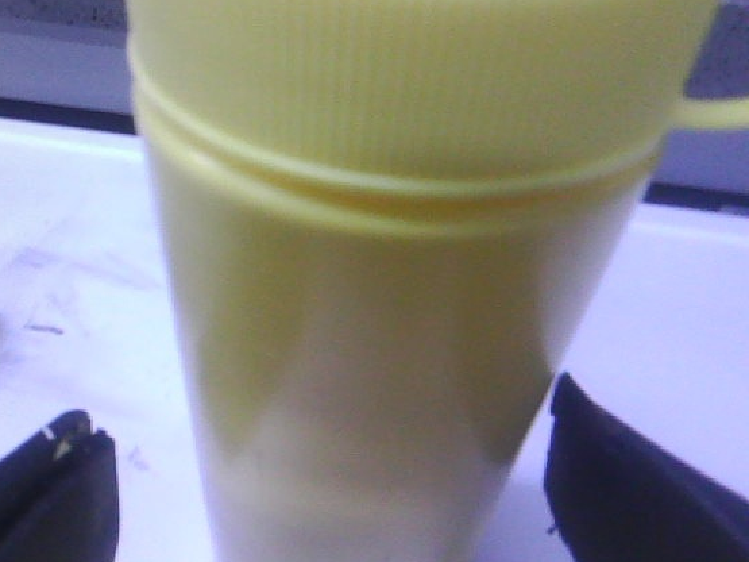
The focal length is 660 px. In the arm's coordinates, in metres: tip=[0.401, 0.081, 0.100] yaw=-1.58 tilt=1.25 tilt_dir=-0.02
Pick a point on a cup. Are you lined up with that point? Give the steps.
Cup: at (402, 151)
Spot straight below the gripper: (330, 453)
Error right in the picture ≈ 0.006 m
Error up in the picture ≈ 0.000 m
Picture right, in the arm's axes = (cos(yaw), sin(yaw)) = (cos(-1.58), sin(-1.58)) = (-0.009, -1.000)
Picture up, in the arm's axes = (-sin(yaw), cos(yaw)) = (1.000, -0.009)
Move = error right × picture right + error up × picture up = 0.006 × (-0.009, -1.000) + 0.000 × (1.000, -0.009) = (0.000, -0.006) m
New position = tip + move = (0.401, 0.081) + (0.000, -0.006) = (0.401, 0.075) m
Length of the move = √(0.000² + (-0.006)²) = 0.006 m
Lined up (within 0.02 m)? 0.006 < 0.02, so yes
